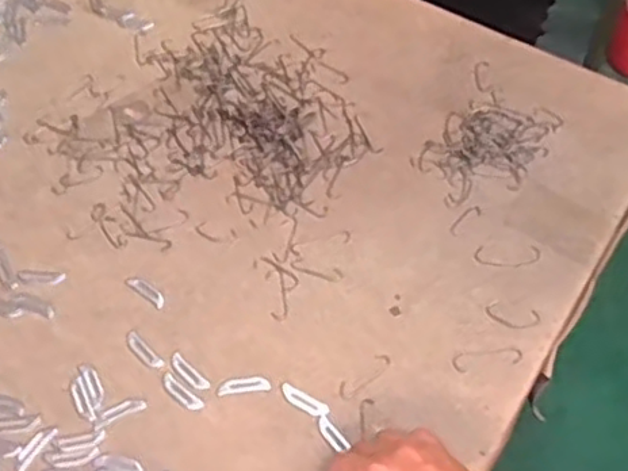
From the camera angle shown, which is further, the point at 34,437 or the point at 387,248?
the point at 387,248

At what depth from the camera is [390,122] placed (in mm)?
659

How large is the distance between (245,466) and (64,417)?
0.130m

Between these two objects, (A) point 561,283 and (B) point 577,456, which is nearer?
(A) point 561,283

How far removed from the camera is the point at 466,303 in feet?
1.855

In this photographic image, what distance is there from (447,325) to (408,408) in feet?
0.221

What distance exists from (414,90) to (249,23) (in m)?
0.172

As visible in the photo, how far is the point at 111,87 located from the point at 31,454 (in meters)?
0.324

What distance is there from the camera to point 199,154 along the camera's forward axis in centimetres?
64.9

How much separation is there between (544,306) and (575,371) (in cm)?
89.4

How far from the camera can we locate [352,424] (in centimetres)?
52.3

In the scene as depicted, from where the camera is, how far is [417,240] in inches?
23.54

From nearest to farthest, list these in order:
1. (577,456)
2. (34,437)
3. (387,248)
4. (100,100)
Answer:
(34,437) → (387,248) → (100,100) → (577,456)

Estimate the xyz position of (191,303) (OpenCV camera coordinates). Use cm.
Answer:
(-9.0, 5.0, 57.6)

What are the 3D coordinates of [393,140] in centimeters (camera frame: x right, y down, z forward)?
(6.6, -7.9, 65.0)

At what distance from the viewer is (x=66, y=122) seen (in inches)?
26.52

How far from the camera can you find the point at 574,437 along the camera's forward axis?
1328 millimetres

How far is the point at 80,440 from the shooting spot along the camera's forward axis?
52.5 centimetres

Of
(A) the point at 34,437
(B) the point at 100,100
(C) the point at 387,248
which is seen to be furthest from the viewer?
(B) the point at 100,100

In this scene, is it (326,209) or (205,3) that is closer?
(326,209)

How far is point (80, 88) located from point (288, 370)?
327 mm

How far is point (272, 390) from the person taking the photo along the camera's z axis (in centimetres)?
53.5

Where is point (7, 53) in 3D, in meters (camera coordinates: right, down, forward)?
(-0.280, -0.166, 0.724)
